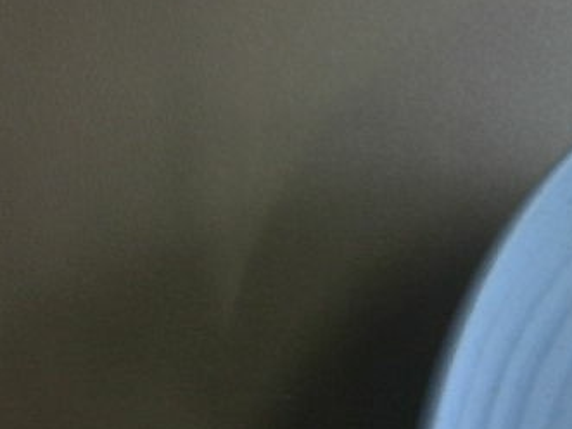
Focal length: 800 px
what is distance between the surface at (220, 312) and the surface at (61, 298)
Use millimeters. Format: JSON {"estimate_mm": 35}
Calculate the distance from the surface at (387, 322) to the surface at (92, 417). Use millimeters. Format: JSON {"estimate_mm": 73}
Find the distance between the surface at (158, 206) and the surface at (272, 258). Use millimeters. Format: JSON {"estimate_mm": 29}
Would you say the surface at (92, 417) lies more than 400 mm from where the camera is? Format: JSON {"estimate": false}
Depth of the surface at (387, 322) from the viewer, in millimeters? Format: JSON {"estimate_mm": 203}
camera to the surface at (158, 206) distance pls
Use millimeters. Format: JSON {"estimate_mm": 184}
